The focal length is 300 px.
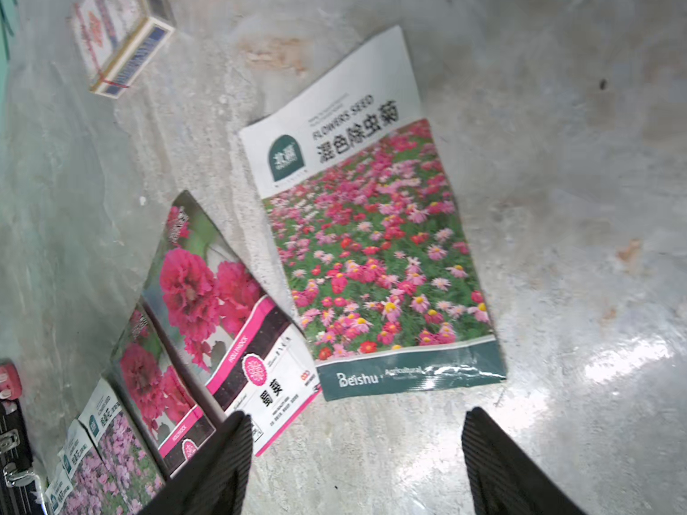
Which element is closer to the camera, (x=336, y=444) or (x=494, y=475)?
(x=494, y=475)

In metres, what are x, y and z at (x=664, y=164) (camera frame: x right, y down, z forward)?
(0.125, -0.034, 0.115)

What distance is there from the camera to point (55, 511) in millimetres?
459

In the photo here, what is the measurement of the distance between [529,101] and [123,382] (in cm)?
40.3

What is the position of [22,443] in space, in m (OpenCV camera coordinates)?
(-0.516, 0.278, 0.496)

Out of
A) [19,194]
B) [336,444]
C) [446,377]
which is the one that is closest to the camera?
[446,377]

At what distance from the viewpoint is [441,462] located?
17.4 cm

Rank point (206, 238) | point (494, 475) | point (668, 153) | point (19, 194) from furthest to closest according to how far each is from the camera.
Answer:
point (19, 194) > point (206, 238) > point (668, 153) > point (494, 475)

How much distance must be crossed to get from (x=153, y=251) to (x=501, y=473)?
0.284 metres

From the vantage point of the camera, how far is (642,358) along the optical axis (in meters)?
0.127

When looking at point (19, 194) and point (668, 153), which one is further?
point (19, 194)

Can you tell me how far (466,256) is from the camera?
0.498ft

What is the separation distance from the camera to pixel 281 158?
0.192 meters

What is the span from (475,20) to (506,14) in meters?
0.013

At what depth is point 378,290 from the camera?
0.576 feet

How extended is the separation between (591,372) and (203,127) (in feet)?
0.874

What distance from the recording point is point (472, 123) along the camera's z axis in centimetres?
14.3

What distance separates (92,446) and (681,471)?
0.529 metres

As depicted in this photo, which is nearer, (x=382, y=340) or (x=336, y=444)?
(x=382, y=340)

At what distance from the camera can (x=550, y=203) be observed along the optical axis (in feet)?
0.438

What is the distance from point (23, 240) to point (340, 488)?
464mm

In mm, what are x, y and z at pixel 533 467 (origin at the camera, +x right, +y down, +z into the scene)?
(42, 43, 66)

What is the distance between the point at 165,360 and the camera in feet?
0.903
